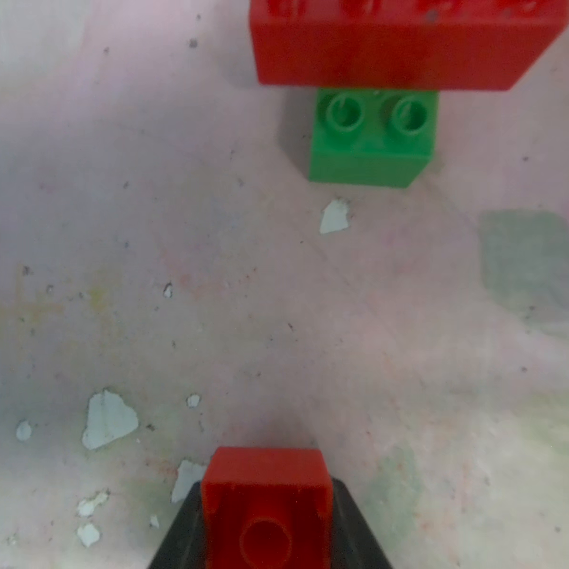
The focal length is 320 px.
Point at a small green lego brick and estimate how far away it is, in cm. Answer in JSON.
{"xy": [374, 131], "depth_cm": 7.7}
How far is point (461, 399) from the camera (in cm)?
9.6
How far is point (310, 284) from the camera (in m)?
0.100
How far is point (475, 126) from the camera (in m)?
0.096
